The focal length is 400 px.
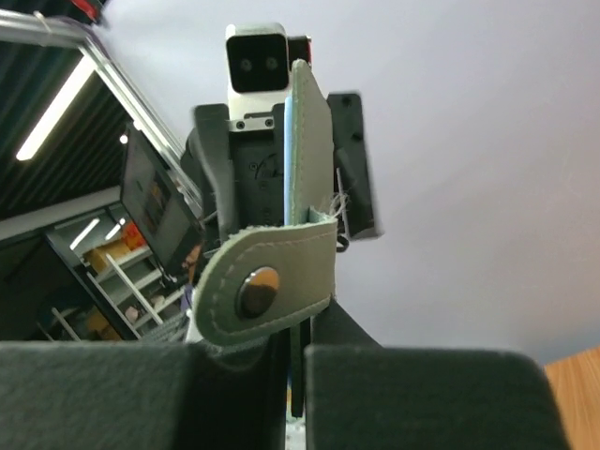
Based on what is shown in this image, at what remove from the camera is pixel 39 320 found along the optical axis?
4.07m

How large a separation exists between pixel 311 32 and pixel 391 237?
350mm

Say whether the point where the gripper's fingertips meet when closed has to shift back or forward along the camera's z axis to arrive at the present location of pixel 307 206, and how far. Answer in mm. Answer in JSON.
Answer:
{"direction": "back", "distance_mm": 36}

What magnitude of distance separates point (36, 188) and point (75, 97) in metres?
1.21

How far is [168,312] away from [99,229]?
3.832ft

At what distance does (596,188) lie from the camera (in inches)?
21.09

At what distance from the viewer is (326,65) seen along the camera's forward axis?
624mm

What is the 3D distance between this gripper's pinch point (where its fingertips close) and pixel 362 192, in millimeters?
75

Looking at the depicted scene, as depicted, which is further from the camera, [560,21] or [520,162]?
[520,162]

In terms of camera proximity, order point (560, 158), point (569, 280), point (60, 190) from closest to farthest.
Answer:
1. point (560, 158)
2. point (569, 280)
3. point (60, 190)

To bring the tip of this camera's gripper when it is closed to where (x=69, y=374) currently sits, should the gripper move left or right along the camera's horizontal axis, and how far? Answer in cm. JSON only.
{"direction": "left", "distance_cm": 1.9}

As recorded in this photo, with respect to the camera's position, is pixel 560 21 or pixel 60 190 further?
pixel 60 190

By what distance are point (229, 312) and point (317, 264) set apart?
30mm

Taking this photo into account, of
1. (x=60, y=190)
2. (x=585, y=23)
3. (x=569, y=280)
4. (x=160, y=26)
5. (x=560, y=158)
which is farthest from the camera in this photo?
(x=60, y=190)

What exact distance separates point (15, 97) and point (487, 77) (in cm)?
325.8

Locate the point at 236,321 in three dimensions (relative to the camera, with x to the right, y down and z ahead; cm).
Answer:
(-1.1, 1.7, 7.4)

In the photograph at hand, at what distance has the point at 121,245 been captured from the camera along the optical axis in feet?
14.38

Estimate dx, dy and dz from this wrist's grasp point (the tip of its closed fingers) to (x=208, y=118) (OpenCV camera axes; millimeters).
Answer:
(-60, -87, 113)

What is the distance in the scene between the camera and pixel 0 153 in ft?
10.41

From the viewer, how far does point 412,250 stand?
66.5 cm

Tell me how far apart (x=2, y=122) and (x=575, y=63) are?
3.51 m

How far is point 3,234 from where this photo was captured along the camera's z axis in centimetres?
380.6

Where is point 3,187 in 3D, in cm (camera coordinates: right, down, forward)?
(-252.1, -31.6, 351.6)

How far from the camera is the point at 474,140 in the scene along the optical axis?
576mm

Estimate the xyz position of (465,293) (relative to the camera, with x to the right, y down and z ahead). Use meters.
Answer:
(0.274, 0.114, 0.654)

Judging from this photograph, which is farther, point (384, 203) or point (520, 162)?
point (384, 203)

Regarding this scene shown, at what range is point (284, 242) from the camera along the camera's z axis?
8.5 centimetres
